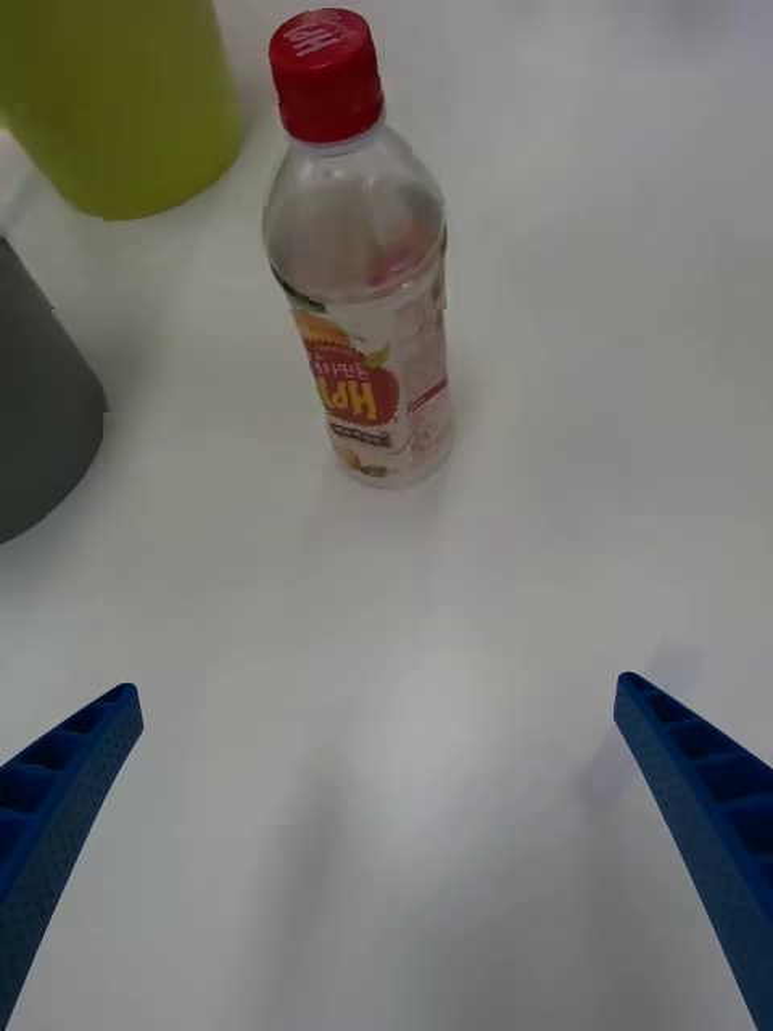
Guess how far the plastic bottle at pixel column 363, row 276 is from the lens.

It's about 21.7 centimeters away.

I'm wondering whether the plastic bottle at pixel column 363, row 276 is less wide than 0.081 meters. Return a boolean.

True

